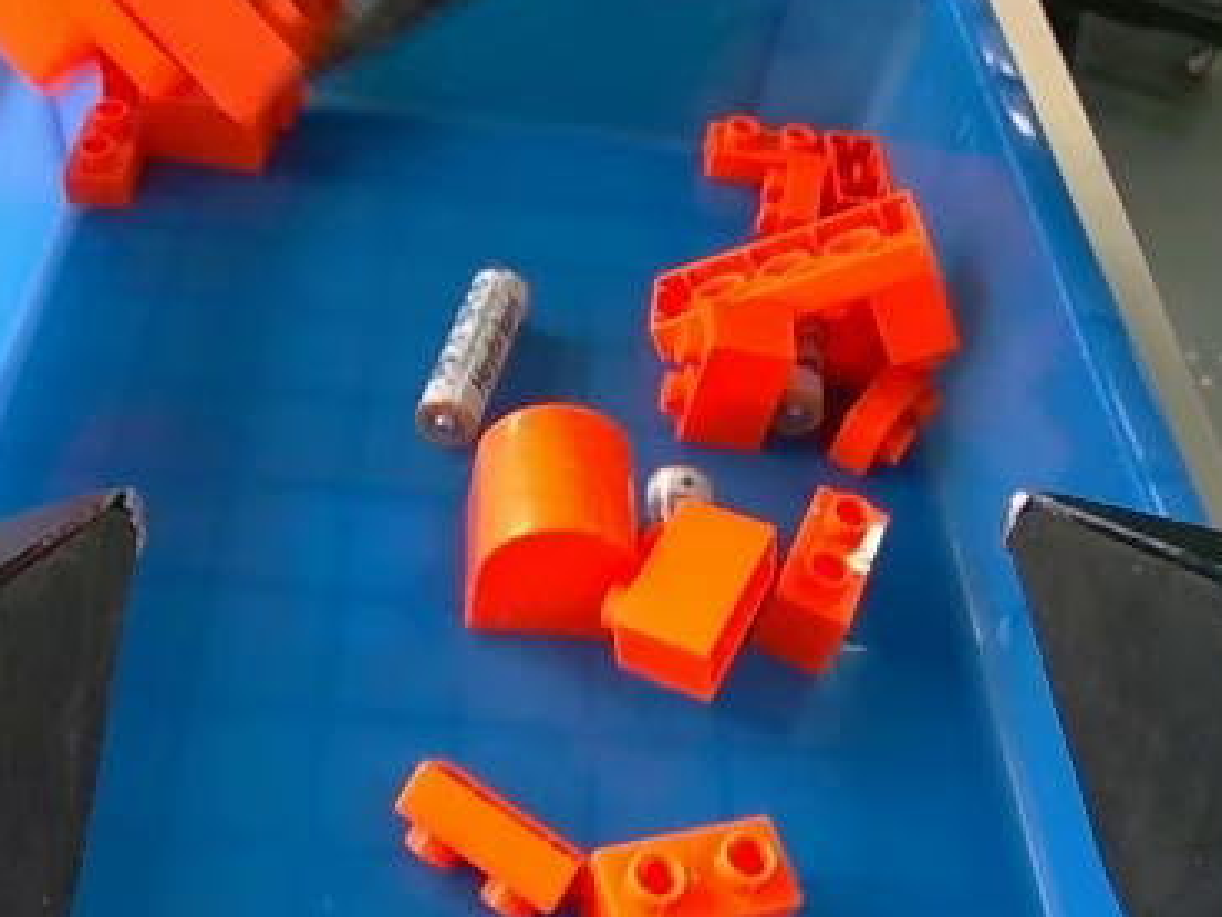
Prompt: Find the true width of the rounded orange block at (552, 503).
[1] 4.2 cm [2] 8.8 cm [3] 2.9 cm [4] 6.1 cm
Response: 3

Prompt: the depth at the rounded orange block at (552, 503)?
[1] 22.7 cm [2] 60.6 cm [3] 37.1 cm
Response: 1

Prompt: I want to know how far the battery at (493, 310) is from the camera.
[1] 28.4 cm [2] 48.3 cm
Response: 1

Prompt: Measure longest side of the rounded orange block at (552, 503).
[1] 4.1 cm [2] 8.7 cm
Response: 1

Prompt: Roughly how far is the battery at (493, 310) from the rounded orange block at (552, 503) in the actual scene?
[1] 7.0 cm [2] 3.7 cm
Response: 1

